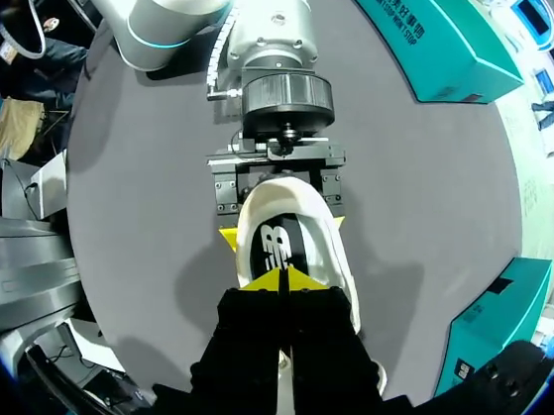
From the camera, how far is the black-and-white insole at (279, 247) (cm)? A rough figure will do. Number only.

20

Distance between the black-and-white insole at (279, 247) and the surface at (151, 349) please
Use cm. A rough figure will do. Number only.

27

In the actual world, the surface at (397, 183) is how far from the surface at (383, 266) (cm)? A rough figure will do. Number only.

11

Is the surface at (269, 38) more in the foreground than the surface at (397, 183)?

Yes.

